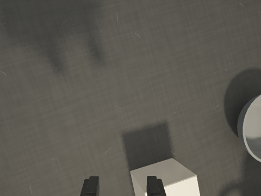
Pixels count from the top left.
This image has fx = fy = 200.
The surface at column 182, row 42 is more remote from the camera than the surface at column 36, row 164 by 4.0 centimeters.
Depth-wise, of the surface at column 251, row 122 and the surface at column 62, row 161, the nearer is the surface at column 62, row 161.
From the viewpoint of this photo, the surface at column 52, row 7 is 20.9 centimeters away.
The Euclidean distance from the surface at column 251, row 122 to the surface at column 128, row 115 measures 17.1 centimeters.
